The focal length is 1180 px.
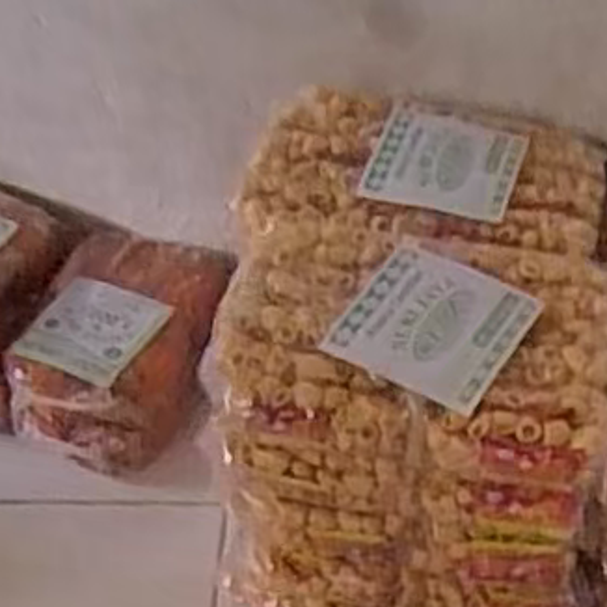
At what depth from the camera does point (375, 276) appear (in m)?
0.740

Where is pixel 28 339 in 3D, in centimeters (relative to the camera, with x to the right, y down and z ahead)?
(-22.4, 3.1, 98.8)

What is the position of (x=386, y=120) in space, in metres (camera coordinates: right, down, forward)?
(0.061, -0.133, 0.876)

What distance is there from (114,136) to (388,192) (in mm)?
285

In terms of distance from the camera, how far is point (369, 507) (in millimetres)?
741

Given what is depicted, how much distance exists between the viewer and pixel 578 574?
728mm

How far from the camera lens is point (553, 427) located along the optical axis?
2.129ft

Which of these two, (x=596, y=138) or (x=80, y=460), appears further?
(x=80, y=460)

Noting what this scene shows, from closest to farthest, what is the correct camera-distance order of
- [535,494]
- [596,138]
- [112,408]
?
[535,494] < [596,138] < [112,408]

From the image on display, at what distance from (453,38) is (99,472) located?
457 mm

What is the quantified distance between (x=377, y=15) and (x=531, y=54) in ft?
0.389

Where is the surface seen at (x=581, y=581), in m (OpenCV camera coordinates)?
(0.178, 0.177, 0.732)

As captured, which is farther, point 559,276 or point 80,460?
point 80,460

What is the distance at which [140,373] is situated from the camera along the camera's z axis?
97.5 cm

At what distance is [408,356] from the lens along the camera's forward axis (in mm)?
692

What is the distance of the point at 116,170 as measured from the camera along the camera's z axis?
102.8cm

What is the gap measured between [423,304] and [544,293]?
2.93 inches

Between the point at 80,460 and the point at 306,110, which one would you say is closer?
the point at 306,110

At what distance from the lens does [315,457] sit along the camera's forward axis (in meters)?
0.721

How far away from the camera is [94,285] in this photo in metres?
1.026

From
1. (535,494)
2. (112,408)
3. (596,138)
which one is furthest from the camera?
(112,408)

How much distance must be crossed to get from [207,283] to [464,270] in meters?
0.350

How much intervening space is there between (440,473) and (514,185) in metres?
0.230
